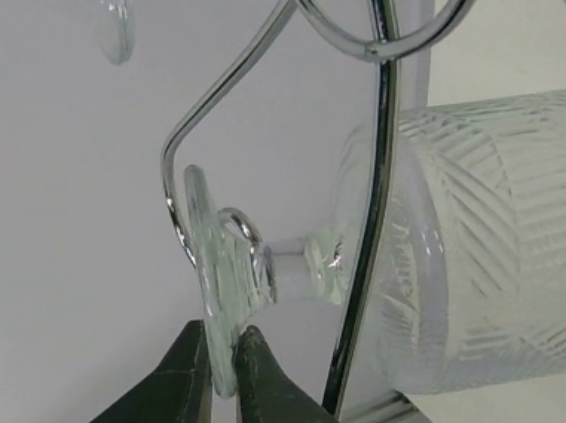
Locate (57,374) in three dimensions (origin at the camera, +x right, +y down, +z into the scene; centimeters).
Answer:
(-22.4, 16.2, 54.4)

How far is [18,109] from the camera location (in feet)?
1.446

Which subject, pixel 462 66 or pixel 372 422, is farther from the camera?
pixel 372 422

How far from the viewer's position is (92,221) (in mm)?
503

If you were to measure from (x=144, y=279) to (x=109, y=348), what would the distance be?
0.082m

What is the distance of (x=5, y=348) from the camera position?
1.663ft

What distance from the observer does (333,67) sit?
1.828 ft

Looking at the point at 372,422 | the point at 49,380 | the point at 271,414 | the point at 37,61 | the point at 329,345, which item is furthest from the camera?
the point at 372,422

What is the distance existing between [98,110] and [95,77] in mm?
26

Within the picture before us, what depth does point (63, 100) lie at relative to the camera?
45.5cm

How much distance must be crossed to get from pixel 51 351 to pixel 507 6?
1.605ft

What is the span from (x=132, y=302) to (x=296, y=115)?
0.780 ft

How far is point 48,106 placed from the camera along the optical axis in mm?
450

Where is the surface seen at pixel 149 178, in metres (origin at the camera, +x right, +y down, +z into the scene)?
(-0.120, -0.029, 0.513)

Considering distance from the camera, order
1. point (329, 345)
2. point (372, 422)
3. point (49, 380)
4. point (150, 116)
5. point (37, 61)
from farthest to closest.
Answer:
point (372, 422), point (329, 345), point (49, 380), point (150, 116), point (37, 61)

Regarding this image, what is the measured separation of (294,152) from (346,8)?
0.440 feet

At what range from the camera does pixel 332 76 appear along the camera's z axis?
560 mm

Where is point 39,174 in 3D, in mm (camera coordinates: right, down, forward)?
(-202, -31, 466)

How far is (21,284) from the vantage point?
0.493 meters

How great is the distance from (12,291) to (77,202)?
101 mm

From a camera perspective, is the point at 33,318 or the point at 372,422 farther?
the point at 372,422

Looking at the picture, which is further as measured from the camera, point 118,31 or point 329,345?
point 329,345

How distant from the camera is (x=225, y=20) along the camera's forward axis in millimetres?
492
